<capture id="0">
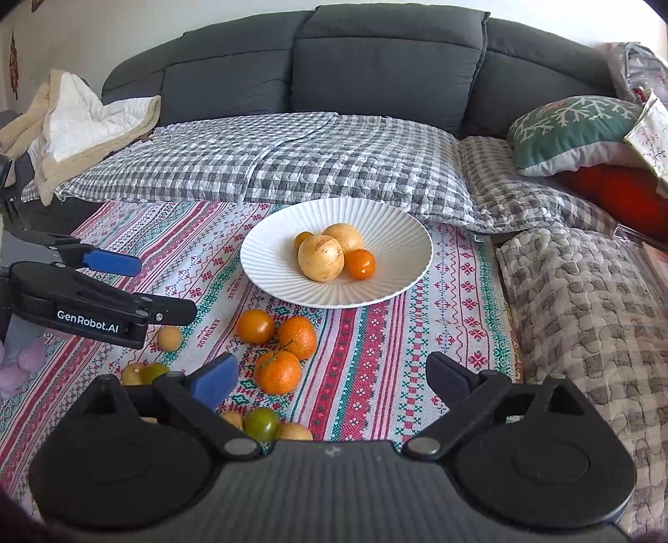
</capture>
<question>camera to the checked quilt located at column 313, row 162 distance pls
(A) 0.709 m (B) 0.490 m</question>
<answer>B</answer>
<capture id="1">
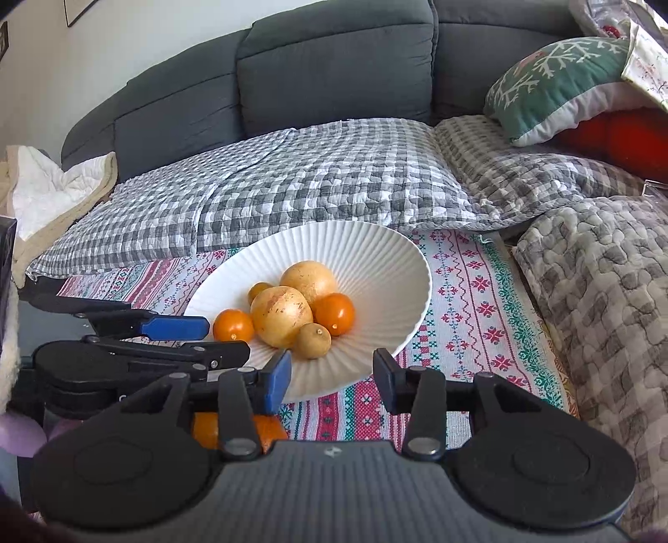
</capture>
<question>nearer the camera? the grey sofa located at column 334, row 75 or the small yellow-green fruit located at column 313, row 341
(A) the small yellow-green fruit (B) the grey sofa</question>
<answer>A</answer>
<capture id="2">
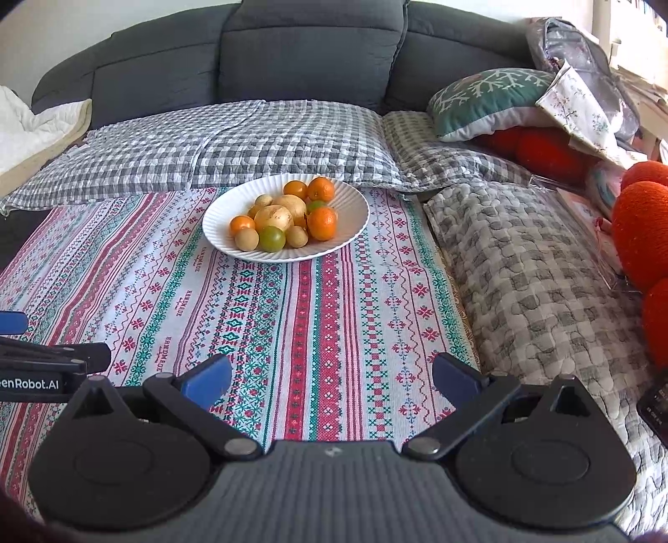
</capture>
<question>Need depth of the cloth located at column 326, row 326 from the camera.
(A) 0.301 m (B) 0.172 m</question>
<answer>A</answer>
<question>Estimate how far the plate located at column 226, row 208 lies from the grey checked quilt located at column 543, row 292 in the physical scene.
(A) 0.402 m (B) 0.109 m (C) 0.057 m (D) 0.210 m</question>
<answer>A</answer>
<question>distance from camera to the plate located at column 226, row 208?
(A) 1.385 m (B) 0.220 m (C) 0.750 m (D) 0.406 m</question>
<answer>D</answer>
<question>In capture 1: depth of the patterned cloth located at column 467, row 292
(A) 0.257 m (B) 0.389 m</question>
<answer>A</answer>
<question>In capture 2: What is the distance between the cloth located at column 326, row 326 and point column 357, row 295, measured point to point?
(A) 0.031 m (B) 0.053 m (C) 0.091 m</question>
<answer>B</answer>
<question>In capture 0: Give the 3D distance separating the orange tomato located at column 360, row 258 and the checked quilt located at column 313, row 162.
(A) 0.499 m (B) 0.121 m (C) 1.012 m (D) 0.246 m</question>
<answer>D</answer>
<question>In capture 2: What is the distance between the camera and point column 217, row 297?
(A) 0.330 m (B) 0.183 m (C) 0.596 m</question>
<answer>A</answer>
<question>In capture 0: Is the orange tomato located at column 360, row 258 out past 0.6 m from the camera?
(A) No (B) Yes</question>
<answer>A</answer>
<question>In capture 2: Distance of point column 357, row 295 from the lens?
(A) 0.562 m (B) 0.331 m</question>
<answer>B</answer>
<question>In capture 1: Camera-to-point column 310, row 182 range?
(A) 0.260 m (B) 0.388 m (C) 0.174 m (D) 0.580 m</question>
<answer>B</answer>
